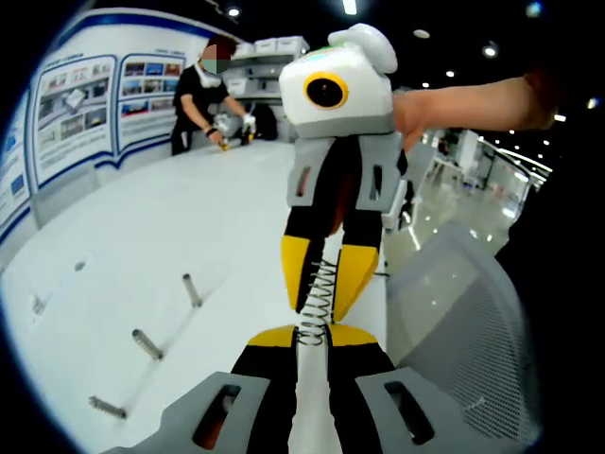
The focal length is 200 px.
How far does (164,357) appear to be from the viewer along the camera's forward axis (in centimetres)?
16.3

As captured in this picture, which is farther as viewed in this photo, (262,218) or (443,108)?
(262,218)

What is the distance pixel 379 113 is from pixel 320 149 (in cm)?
5.3

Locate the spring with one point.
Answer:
(320, 294)

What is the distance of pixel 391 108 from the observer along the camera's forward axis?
0.10m

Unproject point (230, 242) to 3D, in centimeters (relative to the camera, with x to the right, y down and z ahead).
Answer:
(-15.1, 2.2, 37.8)

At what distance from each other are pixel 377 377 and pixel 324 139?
15.2 centimetres

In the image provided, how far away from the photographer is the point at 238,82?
6.243 ft

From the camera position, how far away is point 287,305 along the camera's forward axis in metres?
0.27

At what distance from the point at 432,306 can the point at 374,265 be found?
0.20 metres

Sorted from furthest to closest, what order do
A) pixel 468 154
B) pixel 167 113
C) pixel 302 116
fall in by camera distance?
pixel 468 154
pixel 167 113
pixel 302 116

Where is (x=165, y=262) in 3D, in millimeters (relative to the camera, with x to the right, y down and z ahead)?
(-257, 56, 299)

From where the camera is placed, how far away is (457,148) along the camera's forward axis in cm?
425.6

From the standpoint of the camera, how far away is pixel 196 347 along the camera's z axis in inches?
7.51

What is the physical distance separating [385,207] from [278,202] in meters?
0.47

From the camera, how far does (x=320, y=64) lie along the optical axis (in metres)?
0.08

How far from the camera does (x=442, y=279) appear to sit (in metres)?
0.24

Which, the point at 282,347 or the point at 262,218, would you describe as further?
the point at 262,218
